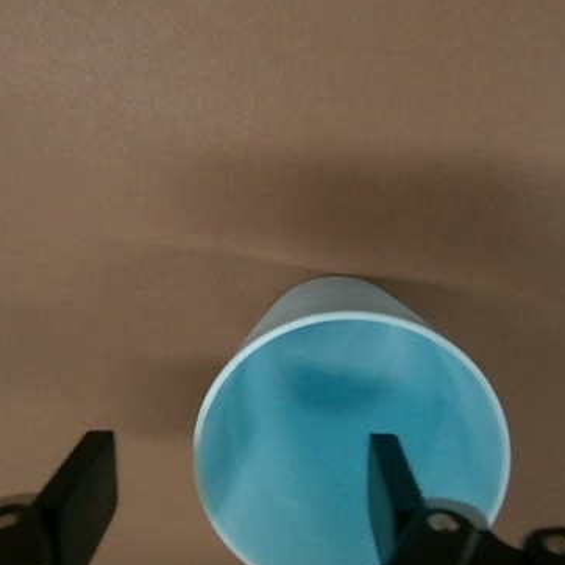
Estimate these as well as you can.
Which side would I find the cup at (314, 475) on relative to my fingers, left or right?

Right, judging by the image.

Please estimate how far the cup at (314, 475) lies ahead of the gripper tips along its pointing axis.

The cup at (314, 475) is 3.0 centimeters ahead.

